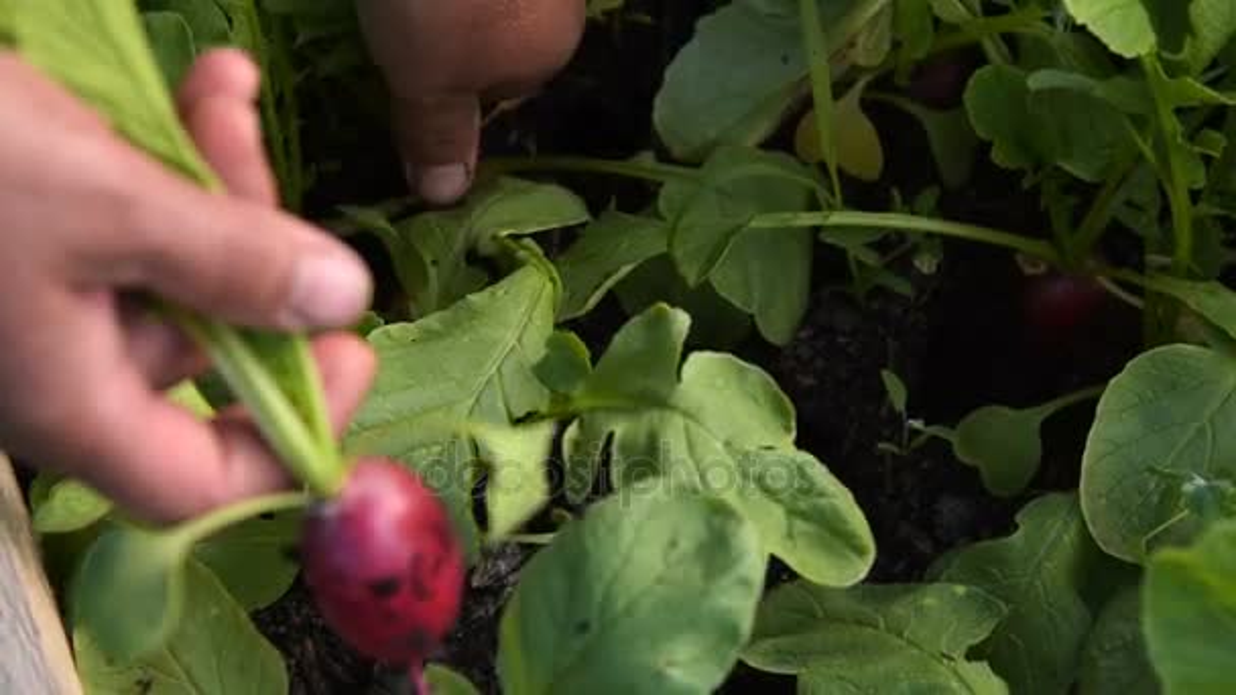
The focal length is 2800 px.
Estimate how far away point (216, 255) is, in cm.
46.4
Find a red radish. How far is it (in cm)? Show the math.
Pixel: (385, 563)
Edge pixels: (360, 460), (415, 677)
Size in pixels = √((415 − 360)² + (677 − 460)²) = 224 px
True size ≈ 3.9 cm
Distance from the camera = focal length × true size / size in pixels = 2800 × 3.9 / 224 = 48.8 cm
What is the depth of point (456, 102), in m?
0.734
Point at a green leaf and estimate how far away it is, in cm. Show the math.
Pixel: (716, 444)
Edge pixels: (598, 362), (871, 557)
Size in pixels = √((871 − 598)² + (557 − 362)²) = 335 px
True size ≈ 7.9 cm
Distance from the camera = focal length × true size / size in pixels = 2800 × 7.9 / 335 = 66.0 cm
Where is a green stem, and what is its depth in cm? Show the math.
Pixel: (909, 224)
Edge pixels: (759, 216), (1056, 253)
Size in pixels = √((1056 − 759)² + (253 − 216)²) = 299 px
True size ≈ 8.4 cm
Distance from the camera = focal length × true size / size in pixels = 2800 × 8.4 / 299 = 78.7 cm
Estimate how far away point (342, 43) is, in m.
0.797
